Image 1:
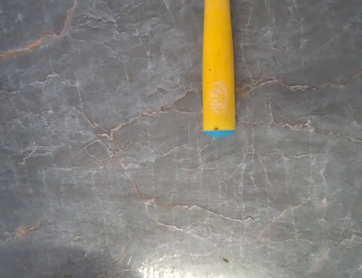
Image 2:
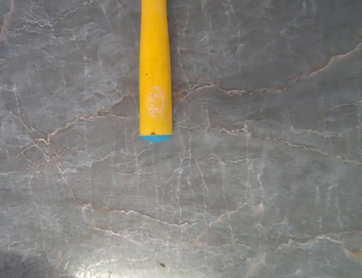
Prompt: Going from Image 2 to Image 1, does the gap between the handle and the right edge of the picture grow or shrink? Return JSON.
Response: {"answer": "shrink"}

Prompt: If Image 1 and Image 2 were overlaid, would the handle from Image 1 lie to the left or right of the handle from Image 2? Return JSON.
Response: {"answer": "right"}

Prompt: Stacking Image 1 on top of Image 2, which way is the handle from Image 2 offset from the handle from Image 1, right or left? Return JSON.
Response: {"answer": "left"}

